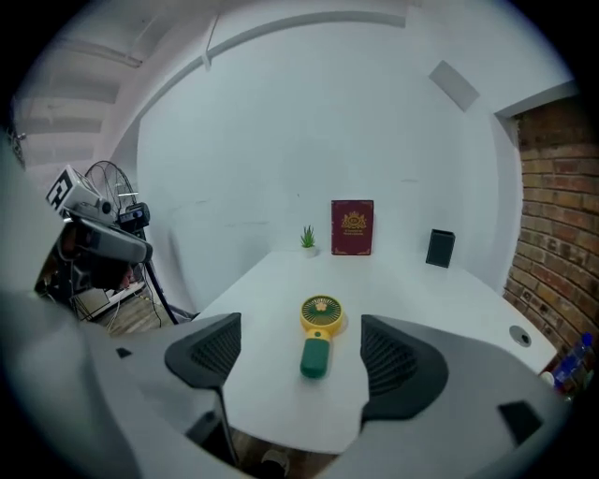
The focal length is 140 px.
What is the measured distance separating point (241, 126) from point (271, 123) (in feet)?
0.525

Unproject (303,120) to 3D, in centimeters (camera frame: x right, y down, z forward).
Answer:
(2.0, -51.3, 48.8)

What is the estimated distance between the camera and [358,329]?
0.224 m

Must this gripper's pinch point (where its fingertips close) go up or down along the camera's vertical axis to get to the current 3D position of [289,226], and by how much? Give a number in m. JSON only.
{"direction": "up", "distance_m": 0.118}

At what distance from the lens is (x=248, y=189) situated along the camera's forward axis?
62.5 centimetres

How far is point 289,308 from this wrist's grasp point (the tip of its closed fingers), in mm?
217

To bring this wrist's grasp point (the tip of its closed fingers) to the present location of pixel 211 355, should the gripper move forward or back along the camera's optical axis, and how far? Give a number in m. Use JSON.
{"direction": "back", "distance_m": 0.057}

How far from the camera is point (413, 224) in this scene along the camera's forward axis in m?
0.491

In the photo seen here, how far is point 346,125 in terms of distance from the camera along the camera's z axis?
0.460m

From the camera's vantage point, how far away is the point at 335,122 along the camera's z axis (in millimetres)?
465

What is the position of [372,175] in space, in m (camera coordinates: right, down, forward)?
(0.292, -0.261, 0.491)

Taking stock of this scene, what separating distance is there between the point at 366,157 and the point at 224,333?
25.26 inches

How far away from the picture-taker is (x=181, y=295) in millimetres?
1034

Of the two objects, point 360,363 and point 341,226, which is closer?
point 360,363

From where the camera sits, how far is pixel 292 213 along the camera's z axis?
23.97 inches

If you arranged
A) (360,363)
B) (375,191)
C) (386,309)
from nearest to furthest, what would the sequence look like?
1. (360,363)
2. (386,309)
3. (375,191)

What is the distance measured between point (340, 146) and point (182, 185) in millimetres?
941

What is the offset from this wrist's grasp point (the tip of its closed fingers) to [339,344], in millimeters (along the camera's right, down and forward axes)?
(74, 120, 94)

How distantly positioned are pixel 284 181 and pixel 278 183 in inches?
1.26

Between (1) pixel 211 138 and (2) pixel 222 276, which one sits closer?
(1) pixel 211 138

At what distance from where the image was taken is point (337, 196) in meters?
0.546

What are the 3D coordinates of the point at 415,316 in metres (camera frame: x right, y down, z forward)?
(0.239, 0.155, 0.221)

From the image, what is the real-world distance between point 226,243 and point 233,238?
0.062 m

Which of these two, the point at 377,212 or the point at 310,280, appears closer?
the point at 310,280

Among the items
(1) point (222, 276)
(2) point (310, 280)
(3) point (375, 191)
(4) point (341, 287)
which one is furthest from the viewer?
(1) point (222, 276)

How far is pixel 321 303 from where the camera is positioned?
24.2 cm
